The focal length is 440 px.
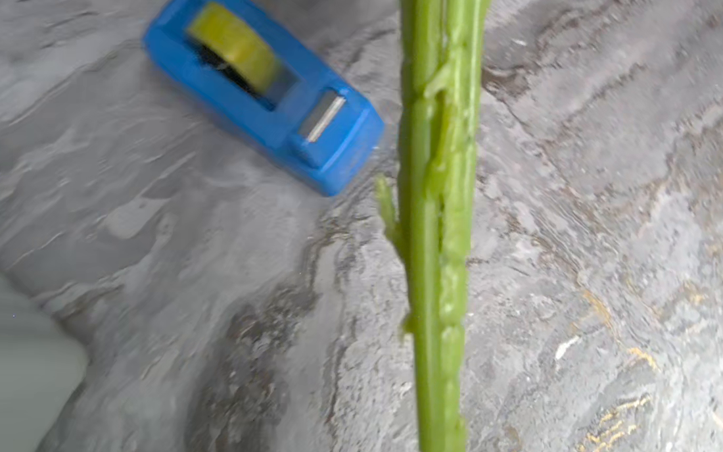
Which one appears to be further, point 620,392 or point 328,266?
point 328,266

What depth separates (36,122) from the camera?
30.3cm

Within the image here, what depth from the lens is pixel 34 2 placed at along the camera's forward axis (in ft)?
1.059

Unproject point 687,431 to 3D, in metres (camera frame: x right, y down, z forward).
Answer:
(0.149, 0.089, 0.178)

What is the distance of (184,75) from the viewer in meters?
0.238

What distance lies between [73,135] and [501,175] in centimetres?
24.8

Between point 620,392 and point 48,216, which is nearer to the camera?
point 620,392

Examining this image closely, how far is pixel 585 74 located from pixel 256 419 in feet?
0.784

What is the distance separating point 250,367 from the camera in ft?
0.787

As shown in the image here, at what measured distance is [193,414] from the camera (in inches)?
9.57

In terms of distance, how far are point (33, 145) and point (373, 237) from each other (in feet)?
0.690

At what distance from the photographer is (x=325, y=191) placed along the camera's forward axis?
23.8cm

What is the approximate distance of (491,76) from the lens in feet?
0.766

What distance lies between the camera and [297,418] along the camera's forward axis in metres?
0.229

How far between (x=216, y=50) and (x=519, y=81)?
151 millimetres

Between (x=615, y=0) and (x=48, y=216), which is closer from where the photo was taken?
(x=615, y=0)

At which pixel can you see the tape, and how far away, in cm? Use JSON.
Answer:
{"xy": [262, 82], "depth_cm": 22.6}

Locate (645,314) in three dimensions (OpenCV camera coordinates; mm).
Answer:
(137, 40, 192)
